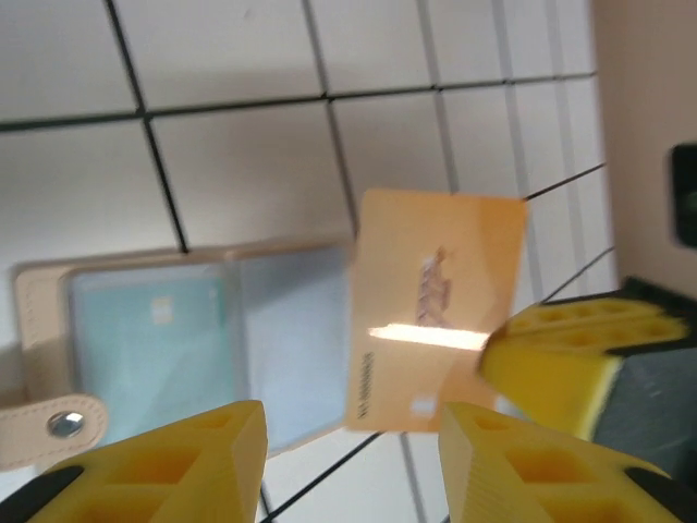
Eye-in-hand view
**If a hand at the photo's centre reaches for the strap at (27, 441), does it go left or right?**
left

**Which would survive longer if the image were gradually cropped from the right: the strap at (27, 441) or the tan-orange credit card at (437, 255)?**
the strap

